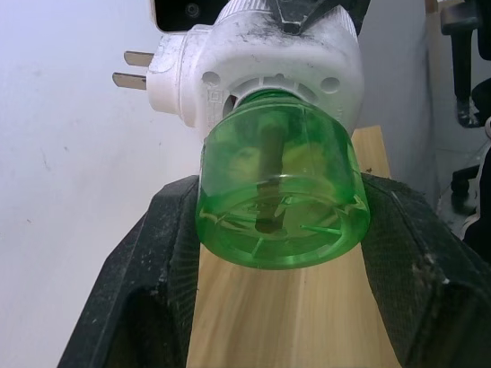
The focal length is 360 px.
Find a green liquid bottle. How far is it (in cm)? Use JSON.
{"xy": [282, 203], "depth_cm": 7.7}
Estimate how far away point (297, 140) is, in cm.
8.2
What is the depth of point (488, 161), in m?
0.915
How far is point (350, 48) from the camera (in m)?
0.101
